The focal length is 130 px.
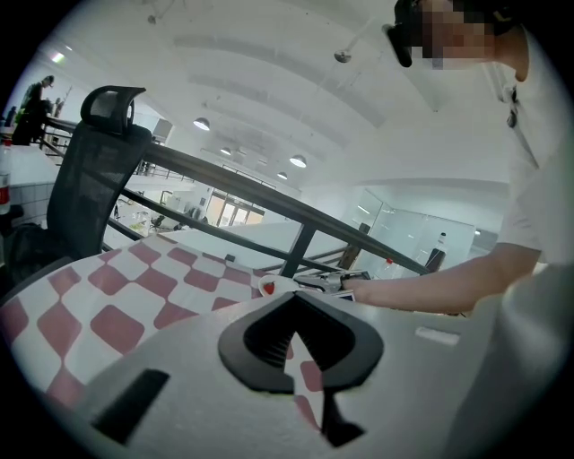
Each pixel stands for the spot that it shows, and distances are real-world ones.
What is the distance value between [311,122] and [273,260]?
3.969m

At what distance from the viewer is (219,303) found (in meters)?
0.280

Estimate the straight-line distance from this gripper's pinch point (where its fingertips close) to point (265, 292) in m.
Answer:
0.326

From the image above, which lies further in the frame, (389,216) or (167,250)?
(389,216)

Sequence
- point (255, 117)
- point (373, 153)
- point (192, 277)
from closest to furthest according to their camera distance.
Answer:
point (192, 277) → point (373, 153) → point (255, 117)

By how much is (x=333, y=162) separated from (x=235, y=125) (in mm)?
3965

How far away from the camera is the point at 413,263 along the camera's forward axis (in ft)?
2.976

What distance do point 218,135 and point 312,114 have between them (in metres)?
3.859

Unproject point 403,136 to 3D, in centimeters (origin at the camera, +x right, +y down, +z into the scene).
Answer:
(225.8, -184.8, 193.6)

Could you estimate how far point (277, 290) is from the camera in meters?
0.422

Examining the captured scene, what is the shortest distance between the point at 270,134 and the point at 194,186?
12.464ft

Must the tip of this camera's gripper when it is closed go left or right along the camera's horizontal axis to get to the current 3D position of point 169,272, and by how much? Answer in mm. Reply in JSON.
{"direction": "left", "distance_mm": 322}

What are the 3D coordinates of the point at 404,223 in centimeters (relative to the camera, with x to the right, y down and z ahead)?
(347.0, -15.3, 344.5)

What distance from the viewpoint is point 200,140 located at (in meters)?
4.499

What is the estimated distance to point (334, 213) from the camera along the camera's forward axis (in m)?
3.878

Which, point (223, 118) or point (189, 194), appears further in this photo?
point (189, 194)

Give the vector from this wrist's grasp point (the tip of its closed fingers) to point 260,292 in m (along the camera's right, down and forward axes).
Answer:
(-0.099, 0.143, 0.278)

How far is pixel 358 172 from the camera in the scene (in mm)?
2999

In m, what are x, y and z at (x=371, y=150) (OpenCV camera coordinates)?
(1.957, -1.894, 2.718)

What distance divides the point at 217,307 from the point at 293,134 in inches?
200.82

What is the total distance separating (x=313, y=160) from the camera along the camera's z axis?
4.957m

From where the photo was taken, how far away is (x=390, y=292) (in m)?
0.232

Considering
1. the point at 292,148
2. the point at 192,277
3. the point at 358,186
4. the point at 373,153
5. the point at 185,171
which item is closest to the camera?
the point at 192,277

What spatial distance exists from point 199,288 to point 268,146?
5.901 meters

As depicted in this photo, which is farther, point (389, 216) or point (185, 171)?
point (389, 216)

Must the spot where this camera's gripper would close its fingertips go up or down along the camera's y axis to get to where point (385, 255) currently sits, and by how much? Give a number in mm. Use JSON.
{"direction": "down", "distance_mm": 125}

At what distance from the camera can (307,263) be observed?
665 millimetres
